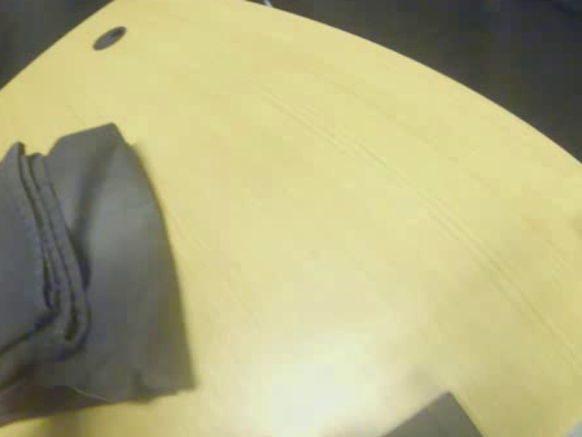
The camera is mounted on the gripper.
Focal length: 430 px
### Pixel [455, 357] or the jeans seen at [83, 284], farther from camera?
the jeans seen at [83, 284]

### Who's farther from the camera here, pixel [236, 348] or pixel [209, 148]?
pixel [209, 148]

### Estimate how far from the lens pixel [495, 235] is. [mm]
233 mm

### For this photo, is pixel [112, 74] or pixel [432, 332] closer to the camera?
pixel [432, 332]

